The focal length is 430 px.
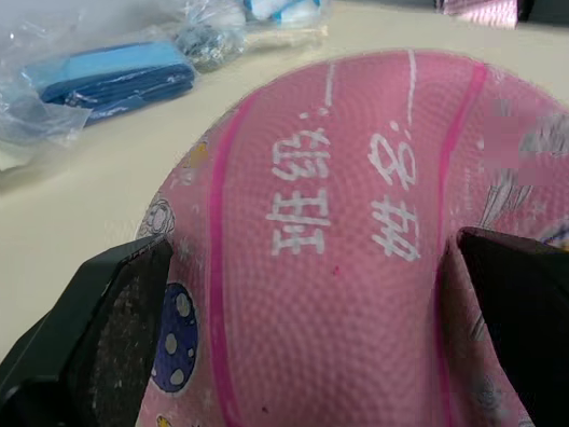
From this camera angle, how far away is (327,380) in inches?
2.75

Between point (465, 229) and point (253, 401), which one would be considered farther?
point (465, 229)

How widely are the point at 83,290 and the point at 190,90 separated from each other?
474 mm

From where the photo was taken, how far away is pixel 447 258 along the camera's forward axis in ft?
0.322

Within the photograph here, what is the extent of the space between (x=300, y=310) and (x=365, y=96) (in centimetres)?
5.2

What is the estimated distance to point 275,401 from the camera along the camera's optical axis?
72 millimetres

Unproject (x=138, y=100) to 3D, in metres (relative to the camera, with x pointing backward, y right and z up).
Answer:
(-0.472, -0.166, 0.128)

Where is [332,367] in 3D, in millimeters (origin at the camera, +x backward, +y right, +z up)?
(-70, 8, -25)

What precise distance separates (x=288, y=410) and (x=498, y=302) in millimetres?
48

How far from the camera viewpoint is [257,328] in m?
0.075

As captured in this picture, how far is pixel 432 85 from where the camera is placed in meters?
0.106

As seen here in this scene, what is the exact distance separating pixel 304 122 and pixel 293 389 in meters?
0.053

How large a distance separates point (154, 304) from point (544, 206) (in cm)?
9.8

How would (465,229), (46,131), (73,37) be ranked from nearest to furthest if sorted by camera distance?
(465,229) → (46,131) → (73,37)

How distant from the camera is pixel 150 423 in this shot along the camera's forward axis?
0.331 ft

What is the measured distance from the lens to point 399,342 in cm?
7.3

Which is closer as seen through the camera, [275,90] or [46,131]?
[275,90]

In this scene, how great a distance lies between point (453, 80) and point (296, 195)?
0.196 ft

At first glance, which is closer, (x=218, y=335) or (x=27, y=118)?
(x=218, y=335)

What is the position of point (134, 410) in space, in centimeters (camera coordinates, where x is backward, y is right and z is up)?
(-7.7, -2.8, -3.6)

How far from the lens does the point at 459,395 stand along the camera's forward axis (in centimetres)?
8.8

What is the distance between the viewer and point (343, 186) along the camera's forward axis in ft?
0.269

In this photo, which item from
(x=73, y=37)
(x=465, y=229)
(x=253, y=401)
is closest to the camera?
(x=253, y=401)
